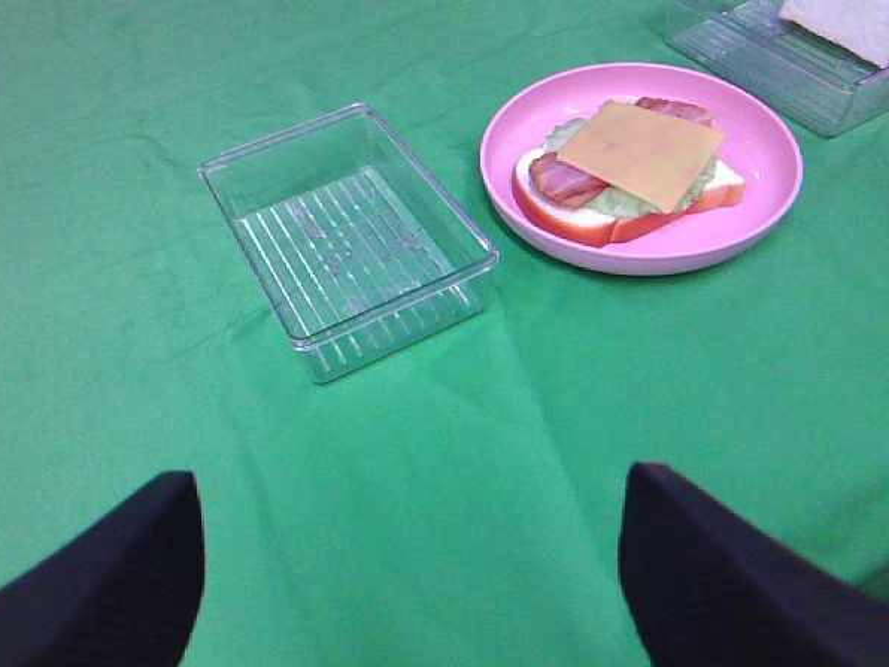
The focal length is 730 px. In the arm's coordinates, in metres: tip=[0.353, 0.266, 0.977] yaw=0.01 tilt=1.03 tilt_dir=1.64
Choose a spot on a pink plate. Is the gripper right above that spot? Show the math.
Pink plate: pixel (770, 209)
Spot straight below the gripper: below the image
Offset right in the image ≈ 0.217 m
Offset up in the image ≈ 0.302 m
Image right, in the arm's axes = (cos(yaw), sin(yaw)) = (cos(0.01), sin(0.01)) = (1.000, 0.010)
Image up, in the arm's axes = (-sin(yaw), cos(yaw)) = (-0.010, 1.000)
Move = offset right * image right + offset up * image up = 0.217 * (1.000, 0.010) + 0.302 * (-0.010, 1.000) = (0.214, 0.304) m
Goal = tip + move = (0.353, 0.266) + (0.214, 0.304) = (0.567, 0.570) m
Length of the move = sqrt(0.214^2 + 0.304^2) = 0.372 m
Lined up (within 0.02 m)? 0.372 >= 0.02, so no
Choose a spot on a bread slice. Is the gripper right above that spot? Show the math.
Bread slice: pixel (613, 226)
Spot straight below the gripper: below the image
Offset right in the image ≈ 0.117 m
Offset up in the image ≈ 0.294 m
Image right, in the arm's axes = (cos(yaw), sin(yaw)) = (cos(0.01), sin(0.01)) = (1.000, 0.010)
Image up, in the arm's axes = (-sin(yaw), cos(yaw)) = (-0.010, 1.000)
Move = offset right * image right + offset up * image up = 0.117 * (1.000, 0.010) + 0.294 * (-0.010, 1.000) = (0.114, 0.295) m
Goal = tip + move = (0.353, 0.266) + (0.114, 0.295) = (0.467, 0.561) m
Length of the move = sqrt(0.114^2 + 0.295^2) = 0.316 m
Lined up (within 0.02 m)? 0.316 >= 0.02, so no
